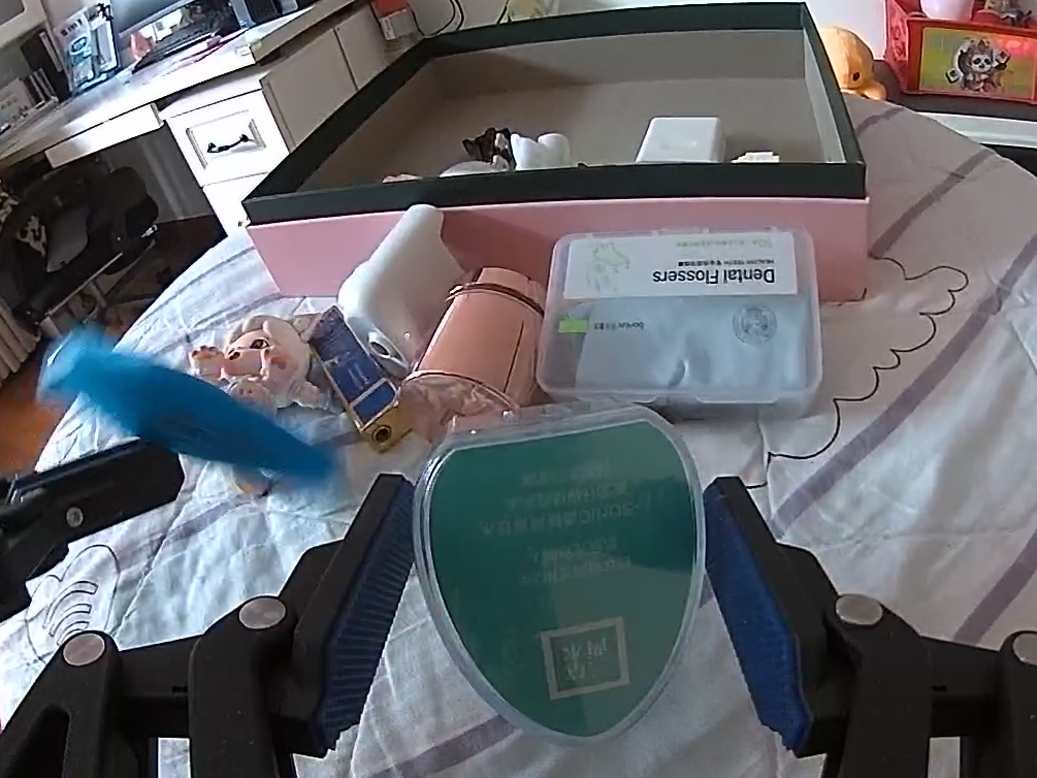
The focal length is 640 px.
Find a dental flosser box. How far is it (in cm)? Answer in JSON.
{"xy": [681, 328], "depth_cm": 19.4}
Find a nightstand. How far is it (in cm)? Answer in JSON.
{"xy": [1001, 122], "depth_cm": 89.6}
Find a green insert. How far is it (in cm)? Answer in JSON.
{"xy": [568, 565], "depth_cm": 10.9}
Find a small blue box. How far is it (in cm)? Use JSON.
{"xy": [361, 375], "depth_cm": 23.6}
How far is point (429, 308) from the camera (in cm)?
23.7
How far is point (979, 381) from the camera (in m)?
0.18
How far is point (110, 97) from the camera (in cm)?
117.8
